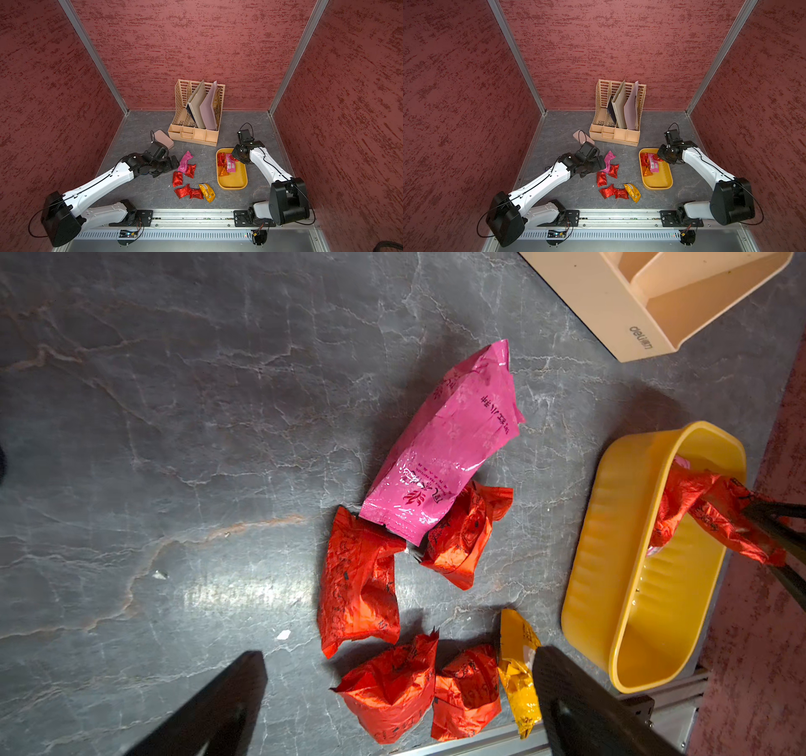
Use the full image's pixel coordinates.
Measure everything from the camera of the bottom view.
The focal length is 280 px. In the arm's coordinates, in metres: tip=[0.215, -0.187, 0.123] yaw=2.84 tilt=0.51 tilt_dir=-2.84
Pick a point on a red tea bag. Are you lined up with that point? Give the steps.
Red tea bag: at (716, 508)
Where the gripper would land: (340, 563)
Error right in the image ≈ 0.302 m
Error up in the image ≈ 0.016 m
Image right, in the arm's axes = (cos(yaw), sin(yaw)) = (cos(2.84), sin(2.84)) = (-0.955, 0.297)
Image up, in the arm's axes = (-sin(yaw), cos(yaw)) = (-0.297, -0.955)
Move = error right · image right + error up · image up = 0.302 · (-0.955, 0.297) + 0.016 · (-0.297, -0.955) = (-0.293, 0.074) m
Goal = tip + move = (0.215, -0.187) + (-0.293, 0.074) = (-0.078, -0.113) m
Length of the move = √((-0.293)² + 0.074²) = 0.302 m
Lined up (within 0.02 m)? 0.302 ≥ 0.02, so no
